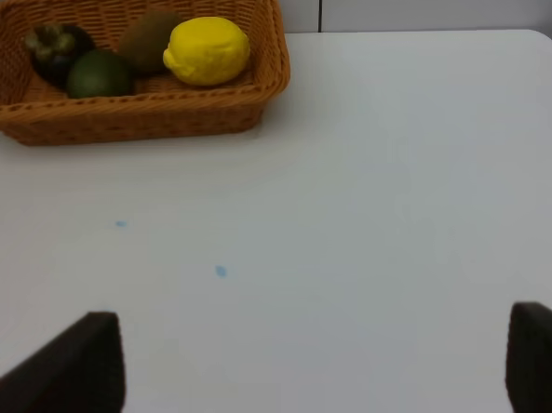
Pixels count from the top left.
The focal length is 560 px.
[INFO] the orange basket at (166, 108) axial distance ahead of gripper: 0.374 m
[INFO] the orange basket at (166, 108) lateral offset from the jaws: 0.115 m left
